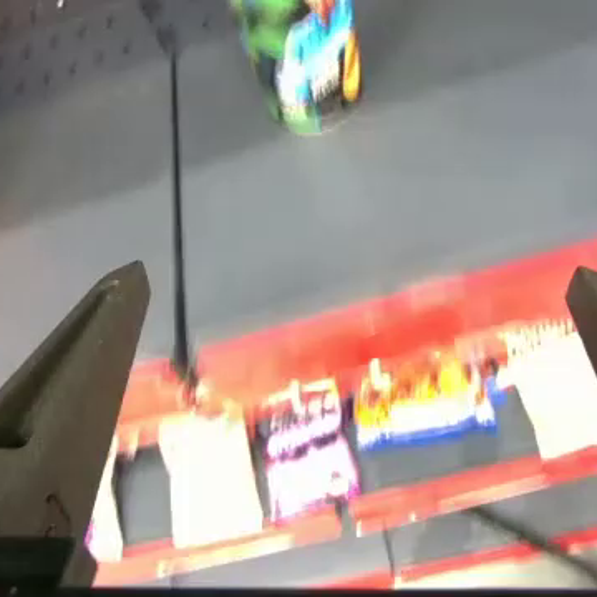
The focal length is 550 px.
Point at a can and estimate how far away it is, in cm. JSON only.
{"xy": [297, 32], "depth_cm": 30.1}
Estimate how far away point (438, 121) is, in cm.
33.5
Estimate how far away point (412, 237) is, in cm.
29.4
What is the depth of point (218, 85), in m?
0.41
